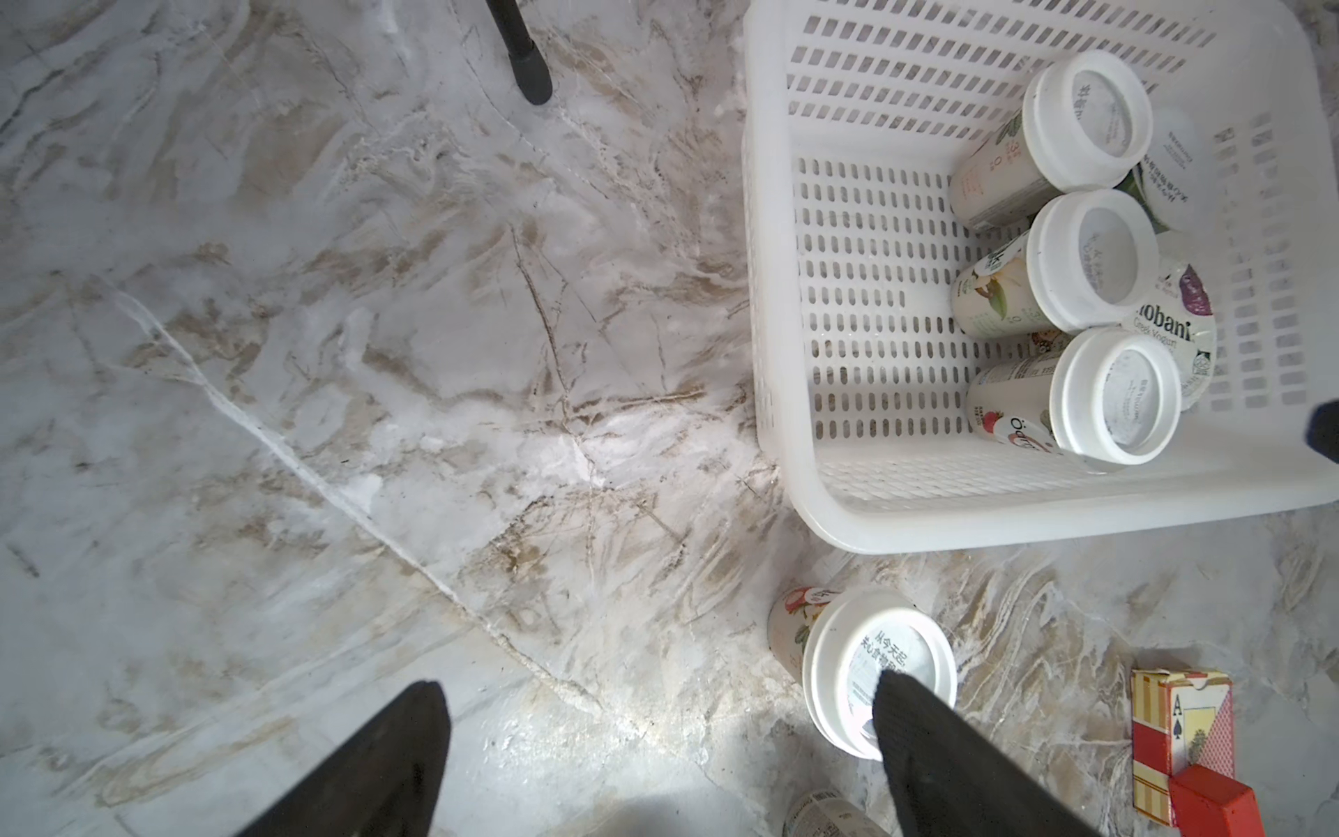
Q: I'm wondering whether the white yogurt cup at column 1071, row 144 is less wide than 9 centimetres. Yes or no?
A: yes
